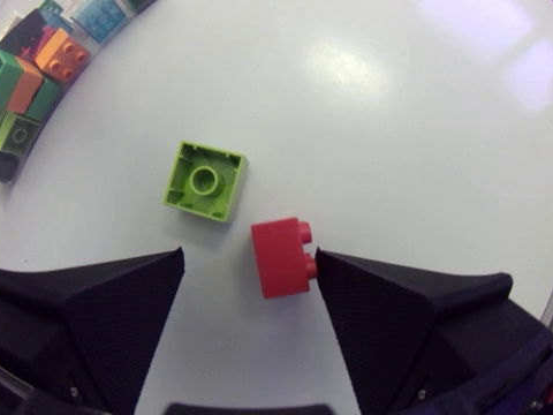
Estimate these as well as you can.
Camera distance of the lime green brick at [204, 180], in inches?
roughly 4.8 in
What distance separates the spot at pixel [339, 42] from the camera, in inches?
roughly 5.4 in
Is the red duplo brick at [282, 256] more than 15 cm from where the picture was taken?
nope
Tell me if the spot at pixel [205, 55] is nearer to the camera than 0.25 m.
yep
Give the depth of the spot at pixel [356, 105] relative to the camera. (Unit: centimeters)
roughly 13.6 cm
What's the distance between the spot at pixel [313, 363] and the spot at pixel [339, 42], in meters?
roughly 0.195 m
